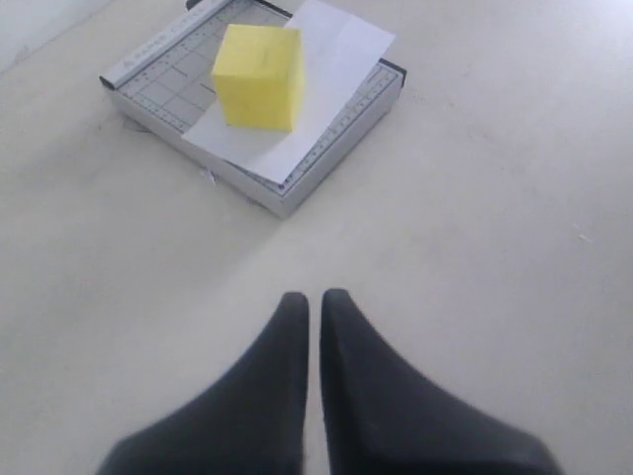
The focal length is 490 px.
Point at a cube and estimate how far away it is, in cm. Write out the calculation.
Pixel: (259, 74)
Edges: (252, 128), (263, 25)
Span in pixels = sqrt((263 - 252)**2 + (128 - 25)**2) = 104 px
Real span ~ 7.9 cm
Distance = focal length * real span / span in pixels = 490 * 7.9 / 104 = 37.2 cm
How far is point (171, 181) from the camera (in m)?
0.430
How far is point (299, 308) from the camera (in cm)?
10.4
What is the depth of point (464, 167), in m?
0.413
